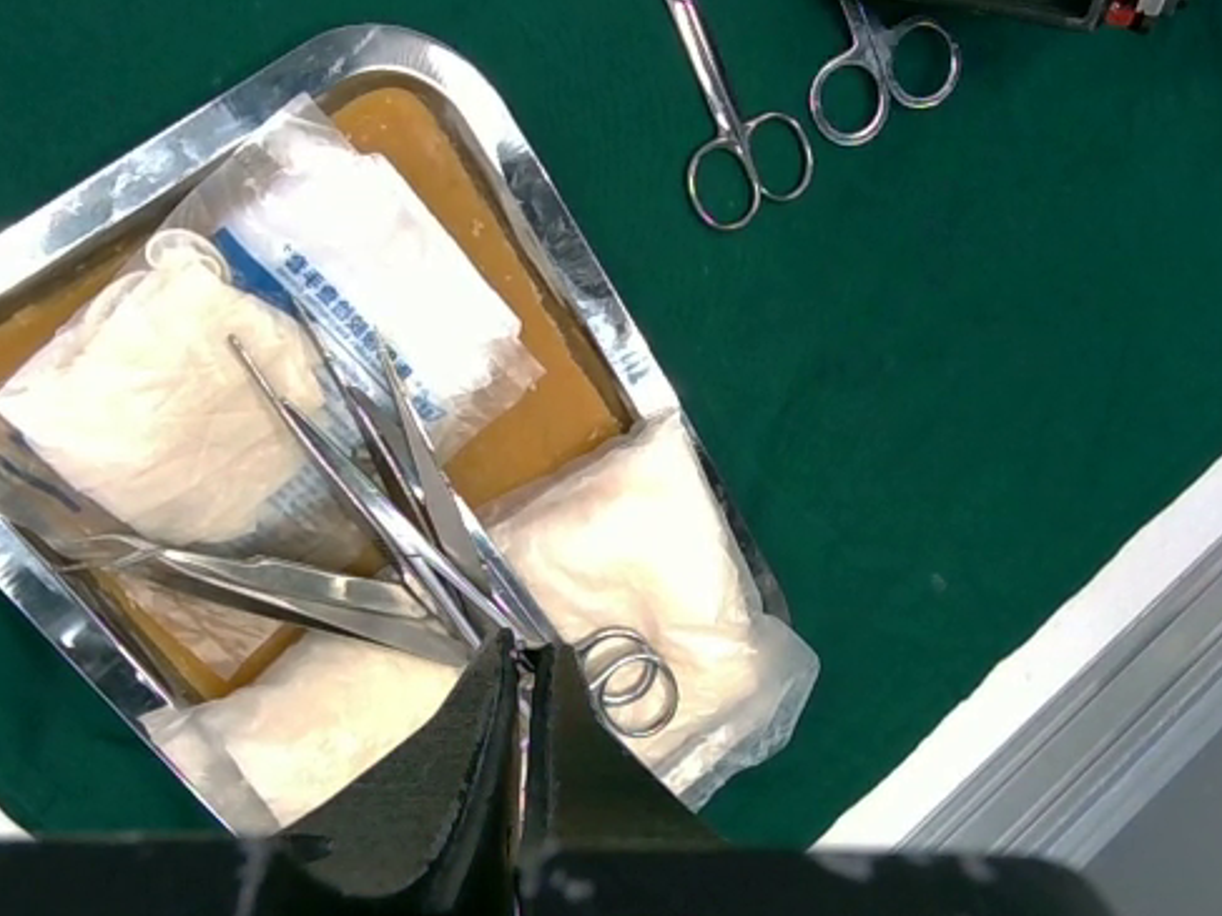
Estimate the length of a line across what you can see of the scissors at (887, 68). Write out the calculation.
Physical span ≈ 4.1 cm
Edges: (869, 139), (901, 20)
Apparent span = √((901 − 869)² + (139 − 20)²) = 123 px
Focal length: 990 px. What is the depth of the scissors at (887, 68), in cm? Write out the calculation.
Distance = focal length × physical span / apparent span = 990 × 4.1 / 123 = 33.0 cm
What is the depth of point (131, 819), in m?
0.29
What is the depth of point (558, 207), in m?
0.29
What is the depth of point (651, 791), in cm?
8.9
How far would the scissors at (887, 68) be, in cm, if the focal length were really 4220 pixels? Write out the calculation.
Distance = focal length × physical span / apparent span = 4220 × 4.1 / 123 = 140.7 cm
